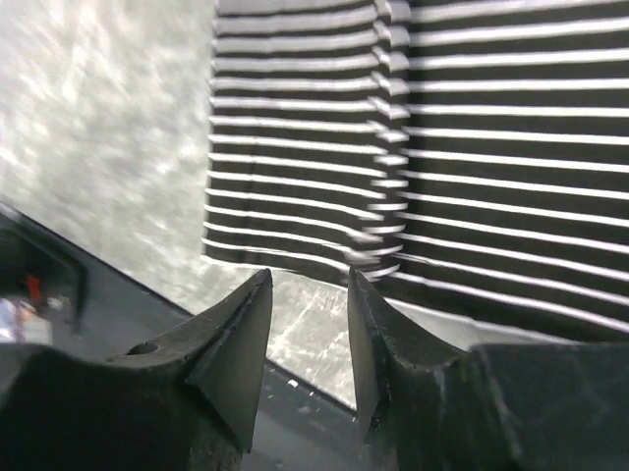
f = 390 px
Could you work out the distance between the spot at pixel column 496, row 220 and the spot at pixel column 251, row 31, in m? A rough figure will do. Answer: About 0.16 metres.
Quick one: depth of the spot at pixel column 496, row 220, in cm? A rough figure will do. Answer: About 16 centimetres.
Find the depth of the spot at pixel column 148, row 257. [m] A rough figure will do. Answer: About 0.29 metres.
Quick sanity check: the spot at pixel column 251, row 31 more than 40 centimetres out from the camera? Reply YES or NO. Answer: NO.
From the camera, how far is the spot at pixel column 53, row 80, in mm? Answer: About 306 millimetres.
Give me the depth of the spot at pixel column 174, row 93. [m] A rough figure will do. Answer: About 0.24 metres.
